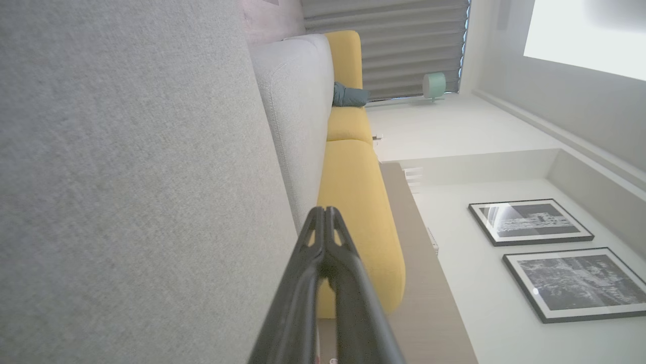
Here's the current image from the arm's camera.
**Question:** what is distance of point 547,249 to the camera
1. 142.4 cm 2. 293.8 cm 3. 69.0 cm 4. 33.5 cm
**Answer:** 1

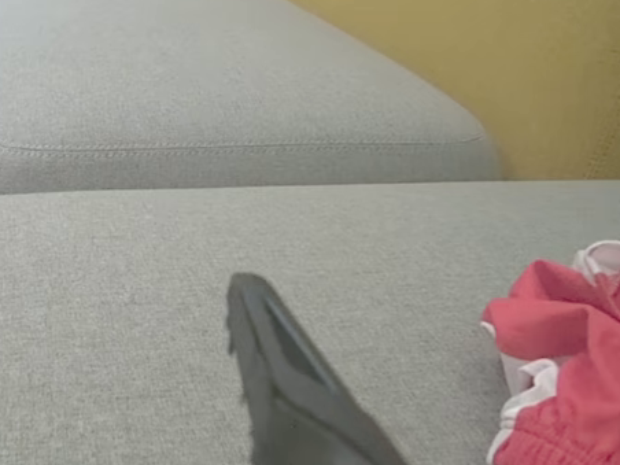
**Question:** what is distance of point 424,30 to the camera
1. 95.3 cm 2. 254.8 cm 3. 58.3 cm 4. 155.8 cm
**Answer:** 1

